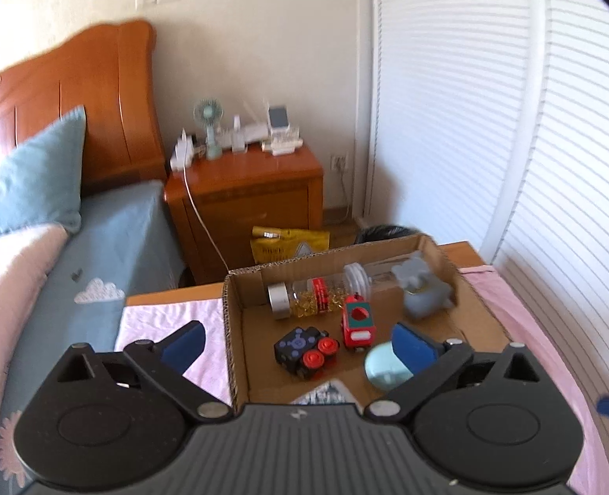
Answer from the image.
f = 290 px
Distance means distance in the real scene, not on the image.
<question>How far is the spot at pixel x=337, y=31 located from the spot at pixel x=111, y=220?</question>
<answer>103.4 centimeters</answer>
<question>How far away from the viewer does the spot at pixel x=423, y=376 sit?</question>
<answer>7.1 centimeters</answer>
<question>I'd like to know which is nearer the camera: the spot at pixel x=337, y=31 or the spot at pixel x=111, y=220.</question>
<answer>the spot at pixel x=111, y=220</answer>
<question>Who is nearer to the camera, the spot at pixel x=401, y=47 or the spot at pixel x=239, y=341?</question>
<answer>the spot at pixel x=239, y=341</answer>
<question>depth check: the spot at pixel x=258, y=105 beyond the spot at pixel x=194, y=33?</question>
<answer>yes</answer>
<question>How far apart, point to point, are the spot at pixel x=258, y=105 and the spot at pixel x=194, y=33?</question>
<answer>38.9 centimeters</answer>
<question>In three-dimensional space, how far apart are the spot at pixel x=423, y=376 and the spot at pixel x=401, y=47?</question>
<answer>104.0 centimeters</answer>
